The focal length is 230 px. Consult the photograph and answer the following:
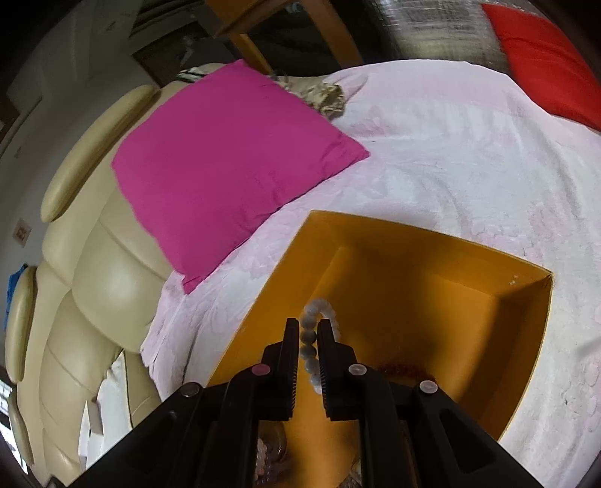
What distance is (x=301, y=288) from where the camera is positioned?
8.57 inches

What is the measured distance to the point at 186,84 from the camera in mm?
511

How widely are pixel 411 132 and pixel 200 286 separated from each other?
451 millimetres

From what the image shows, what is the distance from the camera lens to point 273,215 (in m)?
0.345

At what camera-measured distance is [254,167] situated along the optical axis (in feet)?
1.020

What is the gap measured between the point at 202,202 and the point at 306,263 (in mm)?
202

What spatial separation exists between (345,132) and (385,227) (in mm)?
342

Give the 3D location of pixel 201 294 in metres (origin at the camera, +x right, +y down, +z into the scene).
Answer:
(-0.167, 0.049, 0.348)

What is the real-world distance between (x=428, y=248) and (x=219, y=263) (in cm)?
30.6

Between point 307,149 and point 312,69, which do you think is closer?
point 307,149

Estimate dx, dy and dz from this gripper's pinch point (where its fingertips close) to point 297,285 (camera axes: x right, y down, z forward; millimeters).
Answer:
(-7, -17, 83)

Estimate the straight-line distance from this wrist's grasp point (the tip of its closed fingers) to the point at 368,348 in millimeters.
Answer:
74

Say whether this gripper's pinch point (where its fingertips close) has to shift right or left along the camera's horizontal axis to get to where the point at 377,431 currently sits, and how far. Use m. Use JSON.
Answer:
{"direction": "right", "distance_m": 0.019}

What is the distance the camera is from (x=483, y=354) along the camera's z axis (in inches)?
4.76

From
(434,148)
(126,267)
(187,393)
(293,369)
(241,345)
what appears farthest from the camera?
(126,267)

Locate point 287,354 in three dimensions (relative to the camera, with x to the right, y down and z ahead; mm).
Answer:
(-7, 37, 90)

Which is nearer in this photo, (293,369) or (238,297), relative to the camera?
(293,369)

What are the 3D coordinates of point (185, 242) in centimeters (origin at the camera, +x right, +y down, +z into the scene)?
(-18.3, -3.4, 32.2)

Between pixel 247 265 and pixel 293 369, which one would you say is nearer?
pixel 293 369

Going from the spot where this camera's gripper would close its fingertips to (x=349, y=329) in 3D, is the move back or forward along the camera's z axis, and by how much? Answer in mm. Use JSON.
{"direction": "forward", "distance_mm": 62}

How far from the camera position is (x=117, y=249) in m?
0.373

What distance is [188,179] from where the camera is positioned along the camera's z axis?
1.004 feet

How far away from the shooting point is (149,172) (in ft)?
1.010

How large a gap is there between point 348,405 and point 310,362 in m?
0.052

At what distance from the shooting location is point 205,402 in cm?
6.6

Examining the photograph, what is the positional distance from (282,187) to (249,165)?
0.059 meters

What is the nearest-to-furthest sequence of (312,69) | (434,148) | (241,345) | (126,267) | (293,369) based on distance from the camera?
(293,369) < (241,345) < (434,148) < (126,267) < (312,69)
